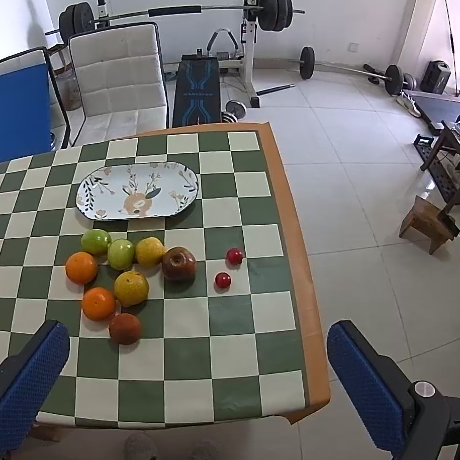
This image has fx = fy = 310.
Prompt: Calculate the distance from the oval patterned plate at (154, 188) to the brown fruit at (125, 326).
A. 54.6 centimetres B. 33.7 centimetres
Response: B

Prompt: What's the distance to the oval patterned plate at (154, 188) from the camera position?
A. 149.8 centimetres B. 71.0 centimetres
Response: B

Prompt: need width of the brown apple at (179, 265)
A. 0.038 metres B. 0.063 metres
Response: B

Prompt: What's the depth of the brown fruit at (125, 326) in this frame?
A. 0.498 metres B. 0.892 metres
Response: A

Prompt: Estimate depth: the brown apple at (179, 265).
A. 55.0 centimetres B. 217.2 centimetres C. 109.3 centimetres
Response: A

